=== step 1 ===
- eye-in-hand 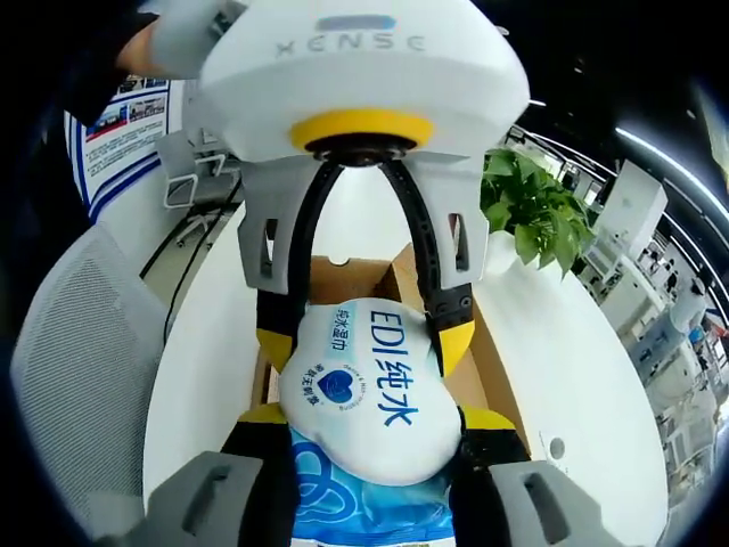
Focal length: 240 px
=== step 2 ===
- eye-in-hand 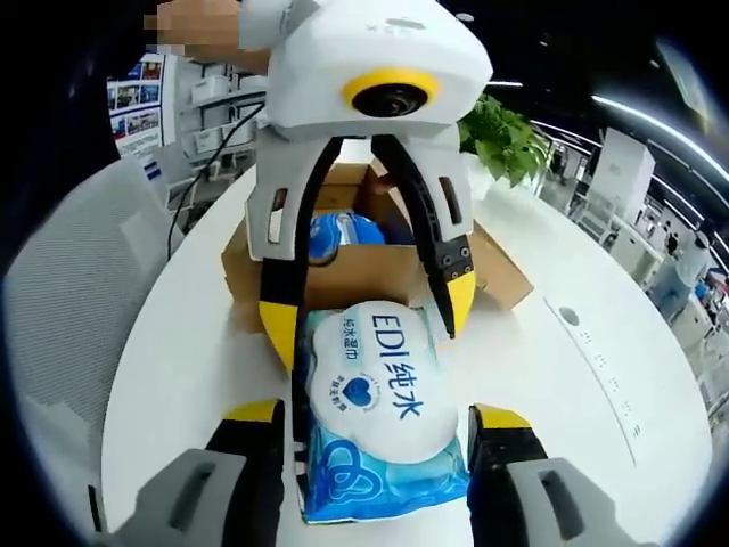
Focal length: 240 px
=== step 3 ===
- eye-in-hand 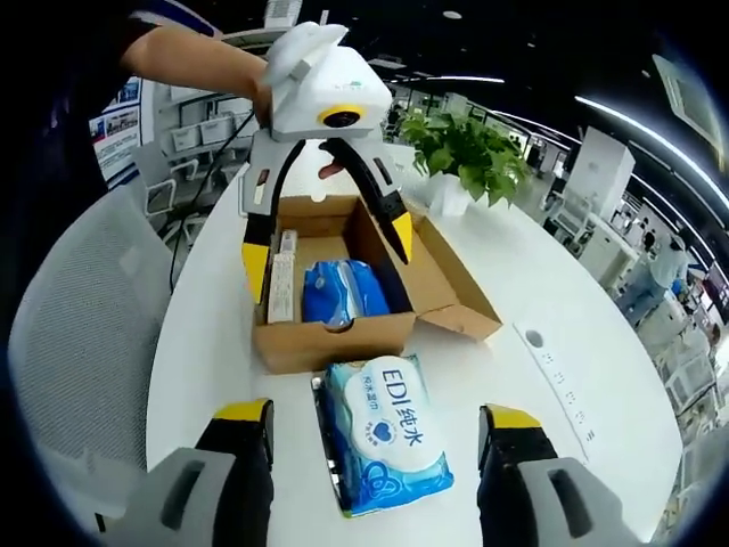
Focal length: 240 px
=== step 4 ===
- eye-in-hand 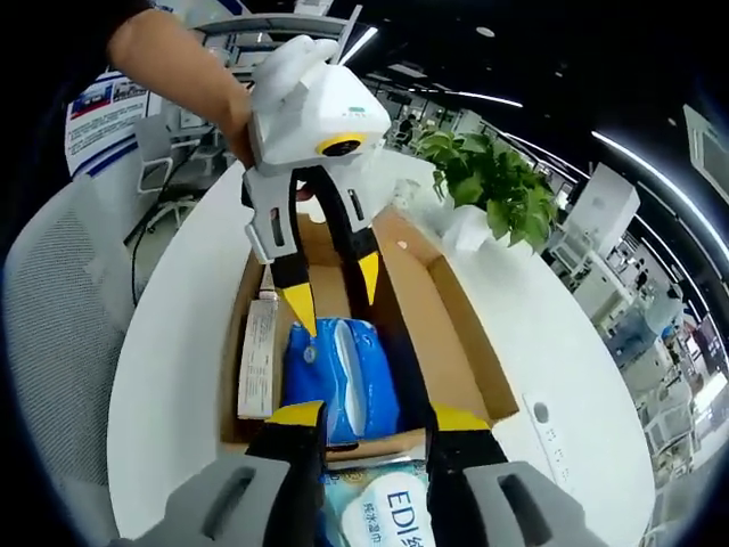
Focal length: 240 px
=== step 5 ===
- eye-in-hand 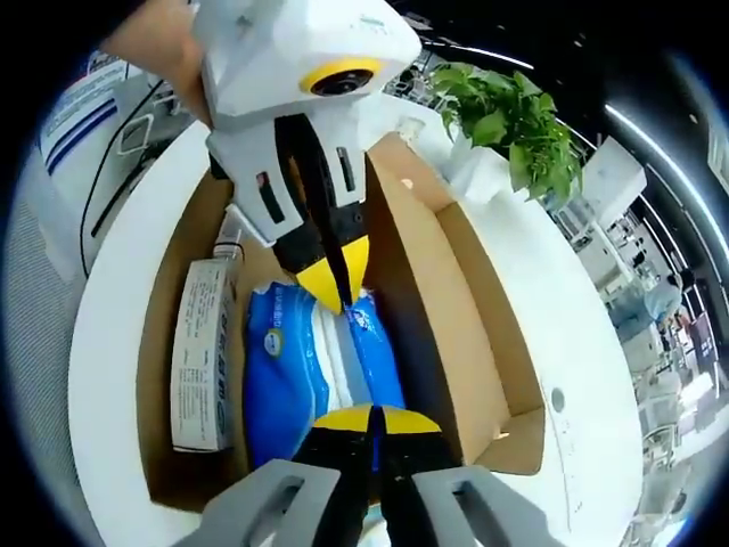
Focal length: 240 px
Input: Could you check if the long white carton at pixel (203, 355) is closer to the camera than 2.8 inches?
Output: no
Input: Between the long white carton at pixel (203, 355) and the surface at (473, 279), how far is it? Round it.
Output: 11 inches
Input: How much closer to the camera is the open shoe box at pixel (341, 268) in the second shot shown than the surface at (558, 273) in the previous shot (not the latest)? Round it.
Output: 93 inches
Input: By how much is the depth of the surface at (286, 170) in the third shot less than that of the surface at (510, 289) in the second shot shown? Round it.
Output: 3 inches
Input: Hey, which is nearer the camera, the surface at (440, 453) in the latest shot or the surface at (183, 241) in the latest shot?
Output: the surface at (440, 453) in the latest shot
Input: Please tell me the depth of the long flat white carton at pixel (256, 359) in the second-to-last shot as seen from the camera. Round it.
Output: 7 inches
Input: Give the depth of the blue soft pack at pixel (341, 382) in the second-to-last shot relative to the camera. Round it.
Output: 7 inches
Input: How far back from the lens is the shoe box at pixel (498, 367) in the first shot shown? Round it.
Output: 12 inches
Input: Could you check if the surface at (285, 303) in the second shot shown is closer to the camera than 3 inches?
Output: no
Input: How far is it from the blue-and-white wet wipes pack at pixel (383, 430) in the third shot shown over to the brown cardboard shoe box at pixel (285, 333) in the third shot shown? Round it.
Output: 5 inches
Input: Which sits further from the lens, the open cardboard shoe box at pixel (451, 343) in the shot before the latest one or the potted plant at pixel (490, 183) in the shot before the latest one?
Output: the potted plant
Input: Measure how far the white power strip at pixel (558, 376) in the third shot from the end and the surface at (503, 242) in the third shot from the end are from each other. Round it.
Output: 17 inches
